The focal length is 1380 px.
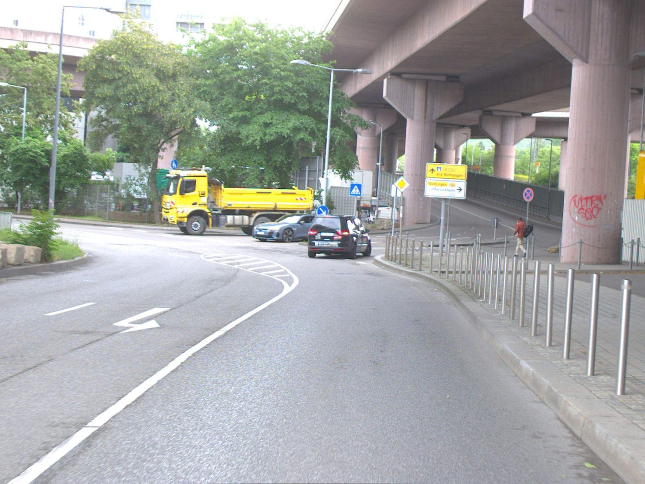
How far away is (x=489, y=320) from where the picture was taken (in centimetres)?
2052

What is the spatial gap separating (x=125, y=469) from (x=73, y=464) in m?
0.32

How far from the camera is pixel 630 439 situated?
28.6ft

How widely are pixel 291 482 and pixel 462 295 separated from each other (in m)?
22.1

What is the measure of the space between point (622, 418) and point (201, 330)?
30.8 ft

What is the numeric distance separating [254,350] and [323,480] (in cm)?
784

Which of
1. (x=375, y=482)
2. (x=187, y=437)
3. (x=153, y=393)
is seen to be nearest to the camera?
(x=375, y=482)

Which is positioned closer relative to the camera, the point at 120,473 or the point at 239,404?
the point at 120,473

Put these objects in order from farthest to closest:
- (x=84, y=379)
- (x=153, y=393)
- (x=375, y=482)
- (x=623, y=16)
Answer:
(x=623, y=16) → (x=84, y=379) → (x=153, y=393) → (x=375, y=482)

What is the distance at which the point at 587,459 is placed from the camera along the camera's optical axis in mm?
8963

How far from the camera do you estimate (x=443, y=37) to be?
72991 millimetres

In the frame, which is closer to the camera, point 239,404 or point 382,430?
point 382,430

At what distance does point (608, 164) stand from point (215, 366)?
34633 mm

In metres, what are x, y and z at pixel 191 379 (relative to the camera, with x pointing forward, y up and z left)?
(12.88, -1.28, 1.23)

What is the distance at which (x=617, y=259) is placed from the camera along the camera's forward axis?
153 feet

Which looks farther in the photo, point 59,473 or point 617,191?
point 617,191

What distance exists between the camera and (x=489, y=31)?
218ft

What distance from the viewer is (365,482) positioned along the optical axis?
796 centimetres

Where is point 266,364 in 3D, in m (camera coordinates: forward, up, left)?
(14.30, -1.26, 0.58)

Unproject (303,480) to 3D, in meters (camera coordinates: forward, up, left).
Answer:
(7.98, -1.37, 0.11)

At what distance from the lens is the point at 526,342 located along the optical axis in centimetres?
1599

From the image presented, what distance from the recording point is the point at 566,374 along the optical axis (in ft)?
40.9

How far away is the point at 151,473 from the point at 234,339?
913 cm
